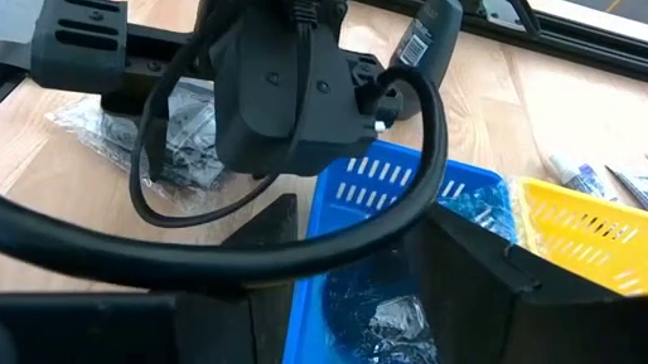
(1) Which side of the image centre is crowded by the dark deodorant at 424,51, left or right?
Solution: right
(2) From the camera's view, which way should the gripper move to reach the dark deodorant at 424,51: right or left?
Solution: right
